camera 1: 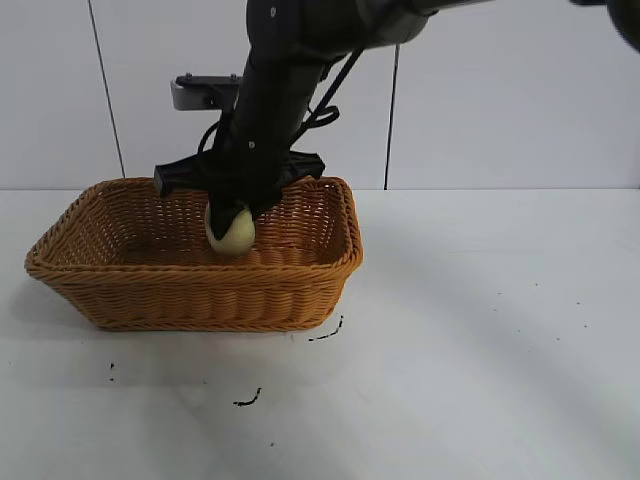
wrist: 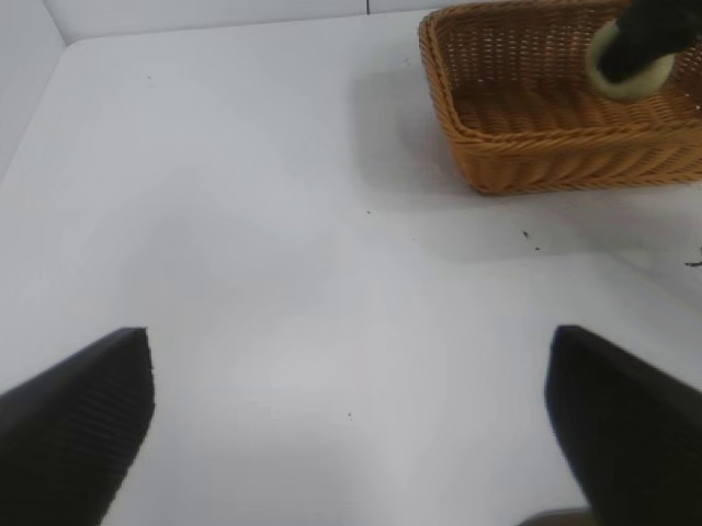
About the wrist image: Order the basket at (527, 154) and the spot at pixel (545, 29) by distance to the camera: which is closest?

The basket at (527, 154).

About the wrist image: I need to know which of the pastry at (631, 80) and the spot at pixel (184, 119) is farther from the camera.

The spot at pixel (184, 119).

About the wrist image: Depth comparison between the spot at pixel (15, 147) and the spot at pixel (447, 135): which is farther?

The spot at pixel (15, 147).

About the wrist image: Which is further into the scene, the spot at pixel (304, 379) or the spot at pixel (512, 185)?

The spot at pixel (512, 185).

